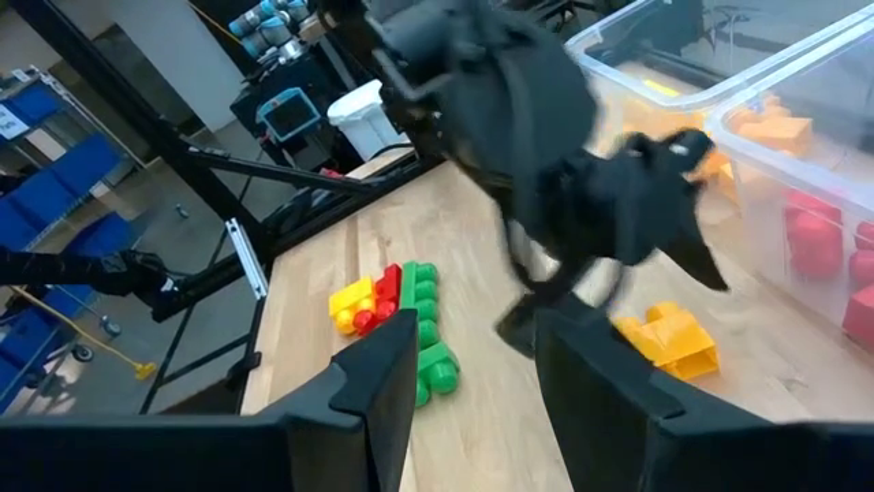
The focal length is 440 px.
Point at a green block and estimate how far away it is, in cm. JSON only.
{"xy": [417, 272], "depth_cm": 54.4}
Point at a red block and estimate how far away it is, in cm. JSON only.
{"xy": [856, 325], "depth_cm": 29.5}
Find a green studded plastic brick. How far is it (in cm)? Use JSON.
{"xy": [439, 362], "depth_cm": 42.9}
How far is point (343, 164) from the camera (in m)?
2.935
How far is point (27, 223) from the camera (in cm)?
316.3
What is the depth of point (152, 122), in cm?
68.5
